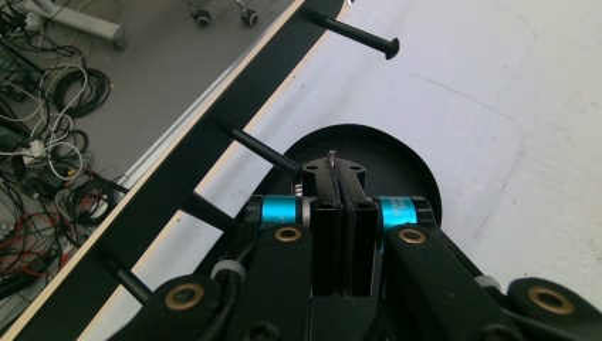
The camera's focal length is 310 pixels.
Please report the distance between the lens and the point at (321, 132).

294 millimetres

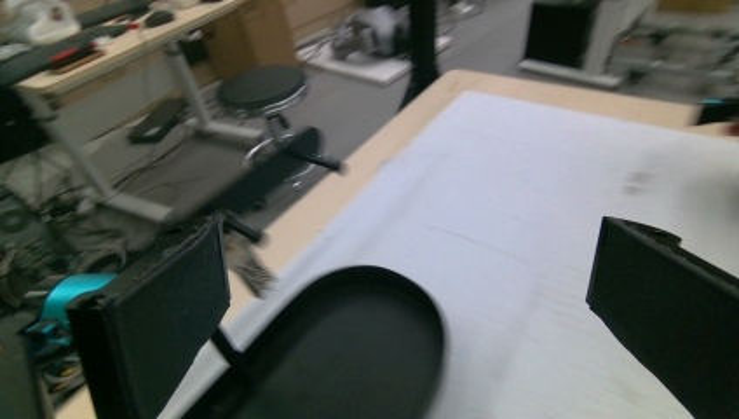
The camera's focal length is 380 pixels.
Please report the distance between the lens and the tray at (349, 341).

347 millimetres

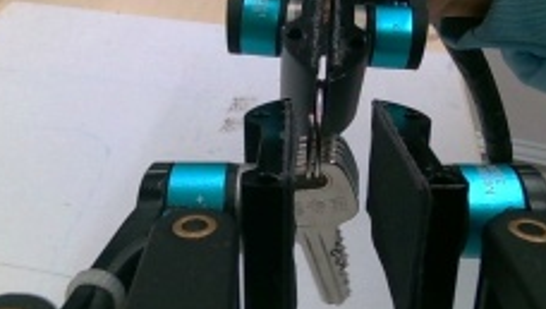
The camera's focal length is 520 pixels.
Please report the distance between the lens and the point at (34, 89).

484 millimetres

